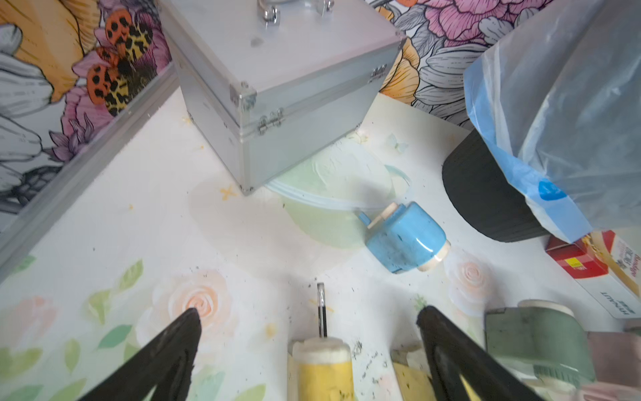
Operator: Move the jaws to point at the yellow pencil sharpener at (320, 371): how far each way? Round it. Tell me briefly.
Robot: Shift 1 centimeter to the right and 10 centimeters down.
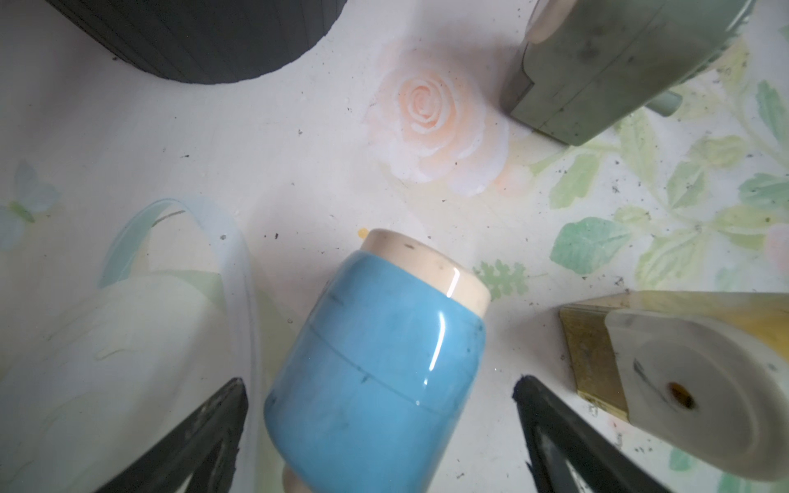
Operator: Move the jaws to point at the blue sharpener at (375, 362): how far each way? Round it. Tell me briefly.
Robot: Shift 0 centimeters to the left and 3 centimeters up.
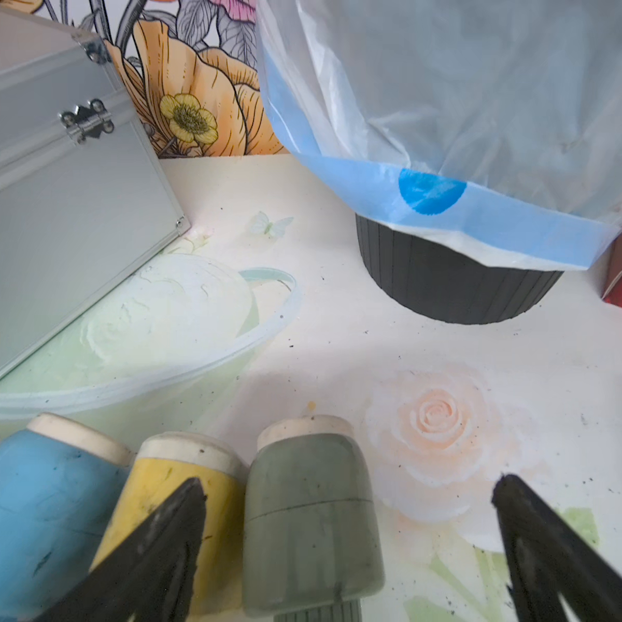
Operator: Move the jaws to point at the grey-green sharpener at (310, 511): how far each way? Round it. Tell me briefly.
Robot: Shift 2 centimeters to the left and 4 centimeters down.
